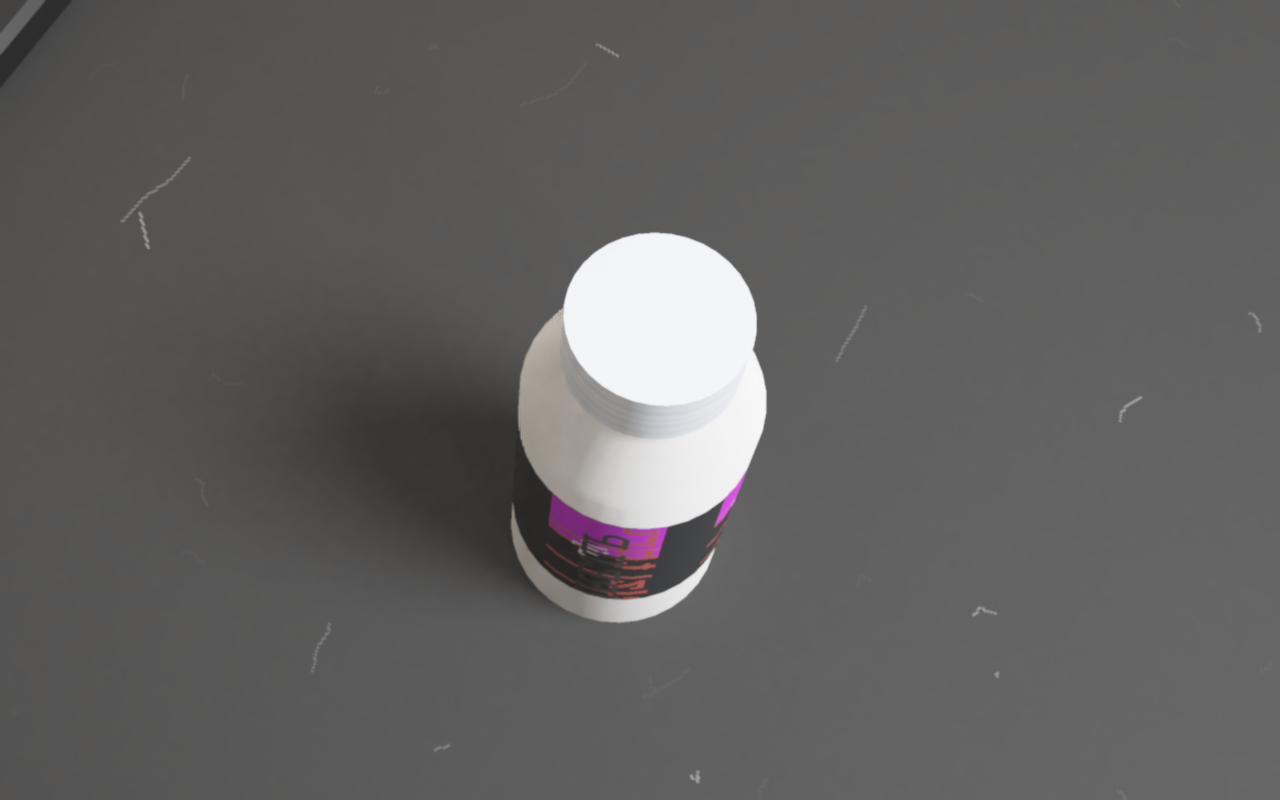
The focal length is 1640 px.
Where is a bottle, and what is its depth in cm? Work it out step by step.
Location: (635, 428)
Opposite edges: (520, 381), (745, 471)
Span in pixels = sqrt((745 - 520)^2 + (471 - 381)^2) = 242 px
Physical span: about 4.1 cm
Distance from the camera = focal length * physical span / span in pixels = 1640 * 4.1 / 242 = 27.8 cm
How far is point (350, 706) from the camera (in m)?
0.316
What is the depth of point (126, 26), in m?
0.376
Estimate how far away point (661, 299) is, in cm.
25.5
